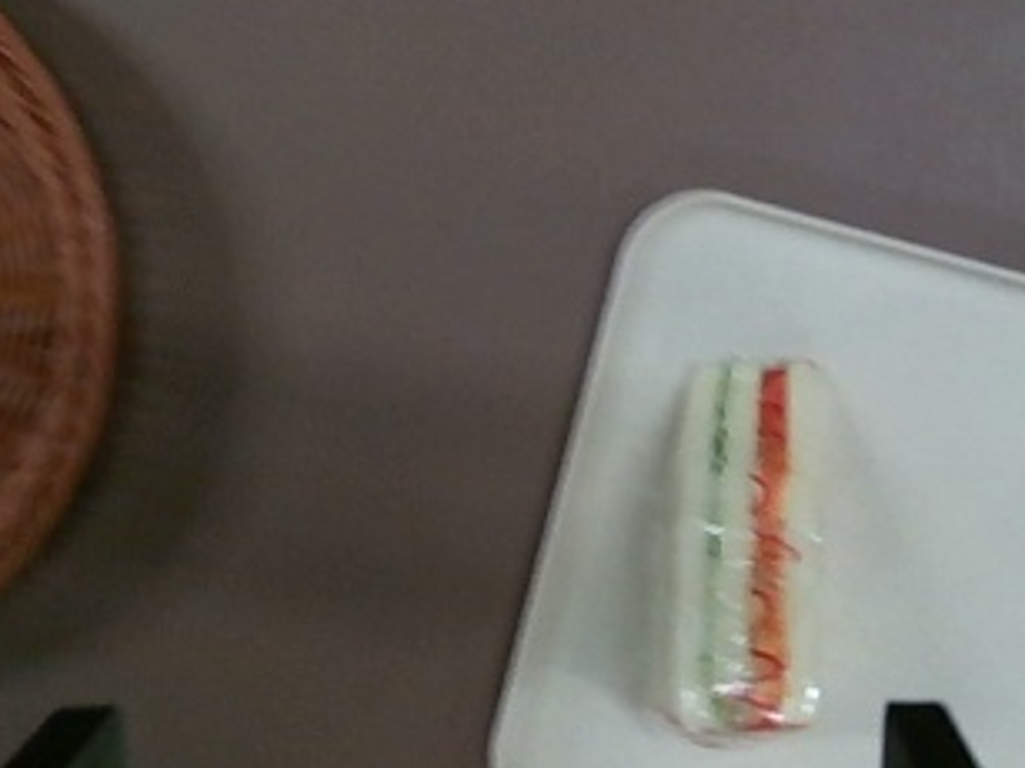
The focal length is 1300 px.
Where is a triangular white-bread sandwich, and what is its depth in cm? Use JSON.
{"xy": [742, 545], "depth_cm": 49.0}
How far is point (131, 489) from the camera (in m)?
0.52
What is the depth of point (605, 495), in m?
0.51
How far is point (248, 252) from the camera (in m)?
0.51
